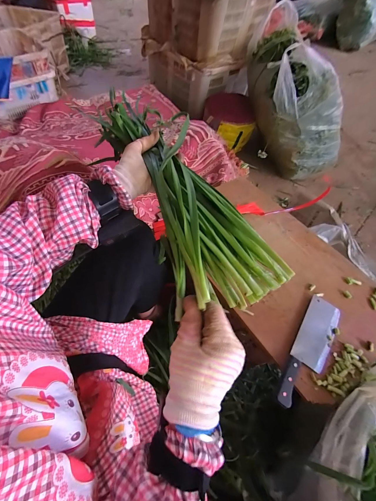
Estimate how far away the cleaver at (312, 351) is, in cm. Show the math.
Edge pixels: (329, 302), (286, 408)
True size ~ 24.6 cm
Size in pixels = sqrt((329 - 286)**2 + (408 - 302)**2) = 114 px
Focal length ~ 230 px
Depth = focal length * true size / size in pixels = 230 * 24.6 / 114 = 49.6 cm
